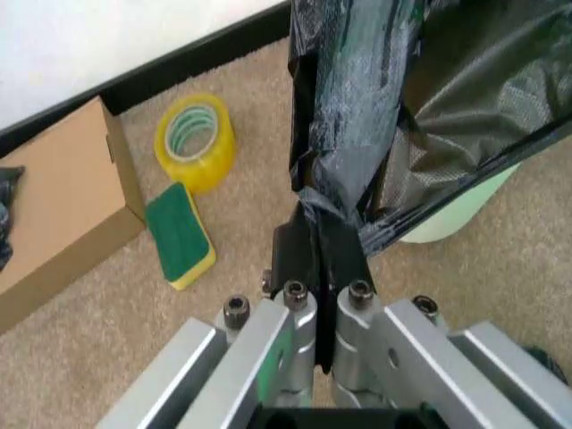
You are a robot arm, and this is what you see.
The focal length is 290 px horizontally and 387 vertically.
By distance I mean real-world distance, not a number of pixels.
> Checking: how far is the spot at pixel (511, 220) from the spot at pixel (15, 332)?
688mm
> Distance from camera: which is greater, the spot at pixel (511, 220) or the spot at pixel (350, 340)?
the spot at pixel (511, 220)
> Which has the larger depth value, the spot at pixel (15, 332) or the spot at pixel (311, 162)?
the spot at pixel (15, 332)
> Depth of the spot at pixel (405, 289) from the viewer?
361mm
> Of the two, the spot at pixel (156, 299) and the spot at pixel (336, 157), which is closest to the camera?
the spot at pixel (336, 157)
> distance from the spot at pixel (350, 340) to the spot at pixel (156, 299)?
370mm
